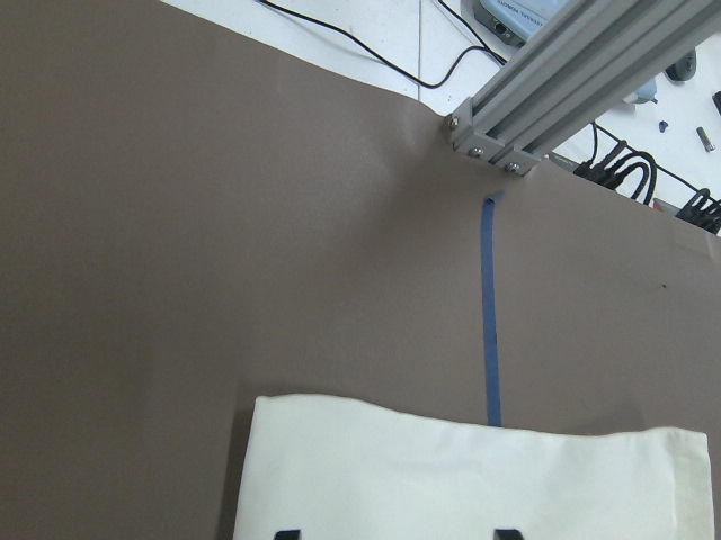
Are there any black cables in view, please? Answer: Yes, there are.
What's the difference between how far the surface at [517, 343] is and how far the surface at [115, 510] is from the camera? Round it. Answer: around 5 inches
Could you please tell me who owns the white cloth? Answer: I'm sorry, but the photo doesn't show who owns the cloth.
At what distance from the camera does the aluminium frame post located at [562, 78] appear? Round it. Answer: around 12 inches
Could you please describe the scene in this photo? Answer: A white cloth lies at the bottom of the view on a brown surface, with a strip of blue tape running up from behind it. At the top, a grey metal post stands at the edge of the brown surface. Beyond it is a white area with black cables and a few small objects.
